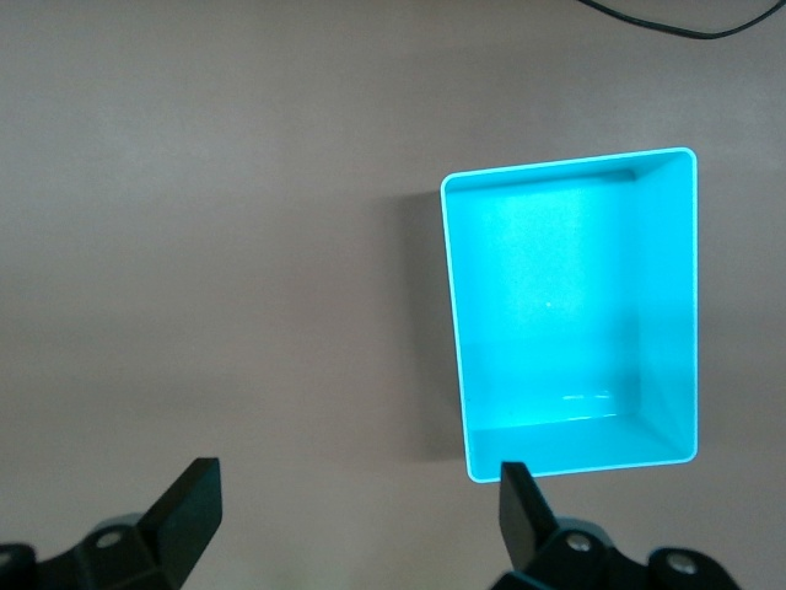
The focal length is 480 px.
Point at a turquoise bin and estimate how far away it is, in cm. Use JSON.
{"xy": [571, 252], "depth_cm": 55.2}
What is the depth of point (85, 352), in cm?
58.3
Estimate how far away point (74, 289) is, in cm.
57.0
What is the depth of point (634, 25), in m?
0.508
